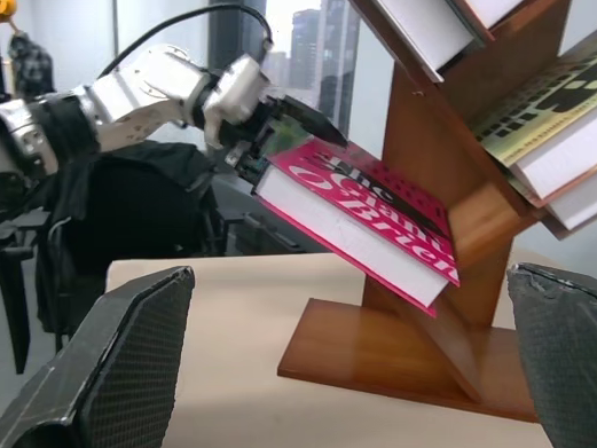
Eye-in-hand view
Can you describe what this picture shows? A robot arm is at a pink book on a slanted brown rack, with more books on the rack above and to the right, and gripper fingers showing at the lower edges.
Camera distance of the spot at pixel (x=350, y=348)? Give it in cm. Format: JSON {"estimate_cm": 46.7}
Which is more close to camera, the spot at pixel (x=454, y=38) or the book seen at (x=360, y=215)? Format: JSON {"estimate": "spot at pixel (x=454, y=38)"}
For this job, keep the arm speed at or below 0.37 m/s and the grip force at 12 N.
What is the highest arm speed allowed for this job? 0.37 m/s
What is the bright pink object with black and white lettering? A book
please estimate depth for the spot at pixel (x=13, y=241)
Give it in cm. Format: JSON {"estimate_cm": 100.0}
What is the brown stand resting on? A light-coloured tabletop
